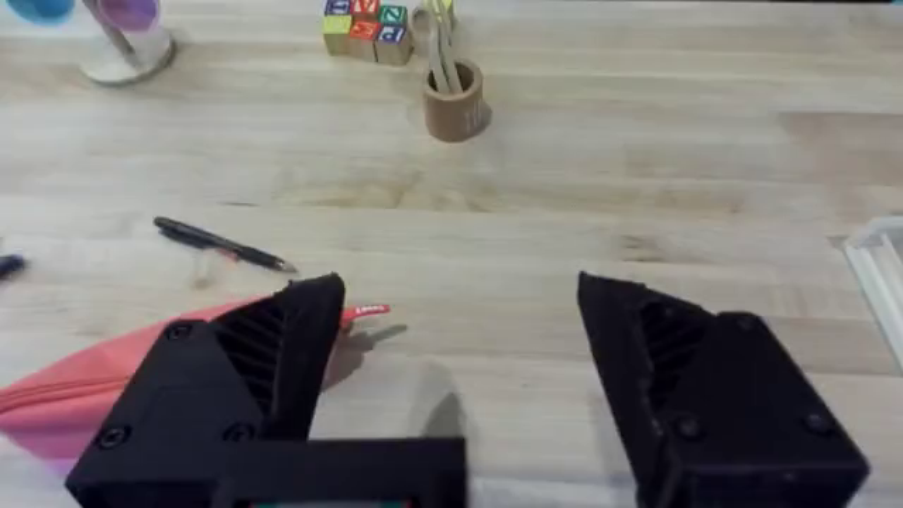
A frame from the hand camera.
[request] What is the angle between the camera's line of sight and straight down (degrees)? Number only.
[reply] 29
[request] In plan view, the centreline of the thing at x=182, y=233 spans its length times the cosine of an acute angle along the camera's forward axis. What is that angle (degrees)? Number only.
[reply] 66
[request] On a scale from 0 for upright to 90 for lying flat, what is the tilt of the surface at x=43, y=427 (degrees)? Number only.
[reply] 20
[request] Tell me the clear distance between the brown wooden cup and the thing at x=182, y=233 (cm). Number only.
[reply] 18.3
